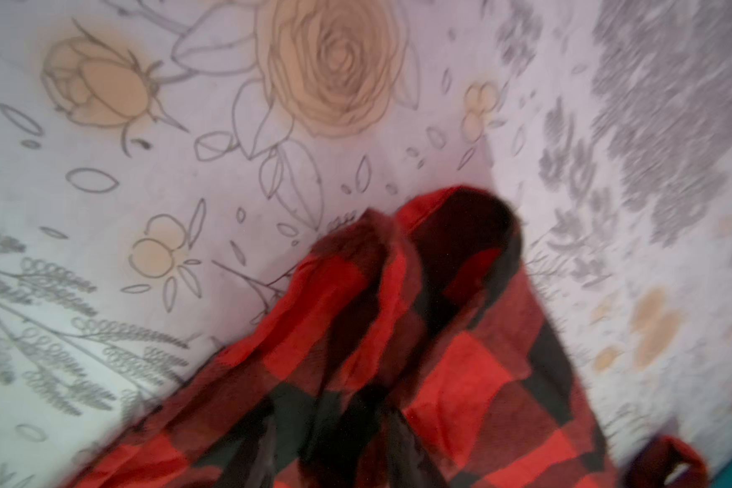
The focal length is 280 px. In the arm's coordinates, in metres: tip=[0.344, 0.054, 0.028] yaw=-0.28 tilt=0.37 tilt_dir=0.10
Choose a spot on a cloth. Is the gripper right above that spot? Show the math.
Cloth: pixel (401, 387)
Going straight down, the gripper lands at: (331, 424)
Gap right in the image ~ 0.019 m
Gap up in the image ~ 0.016 m
Image right, in the arm's axes = (cos(yaw), sin(yaw)) = (cos(-0.28), sin(-0.28)) = (0.961, -0.276)
Image up, in the arm's axes = (-sin(yaw), cos(yaw)) = (0.276, 0.961)
Move = gap right * image right + gap up * image up = 0.019 * (0.961, -0.276) + 0.016 * (0.276, 0.961) = (0.023, 0.010) m
Target = tip + move = (0.344, 0.054) + (0.023, 0.010) = (0.367, 0.064) m
Length of the move = sqrt(0.023**2 + 0.010**2) = 0.025 m
Lined up (within 0.02 m)? 0.025 >= 0.02, so no
